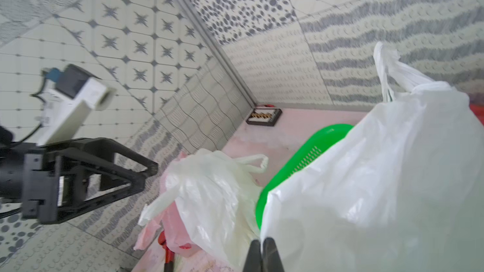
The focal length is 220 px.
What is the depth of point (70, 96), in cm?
23.8
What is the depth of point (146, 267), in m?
0.639
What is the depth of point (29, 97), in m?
0.536
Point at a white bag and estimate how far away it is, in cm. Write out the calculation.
Pixel: (213, 190)
Edge pixels: (166, 173), (254, 214)
Span in the image = √((254 - 166)² + (214 - 173)²) = 97 px
Physical span ≈ 18.4 cm
Distance from the camera = focal length × physical span / span in the image = 220 × 18.4 / 97 = 41.7 cm
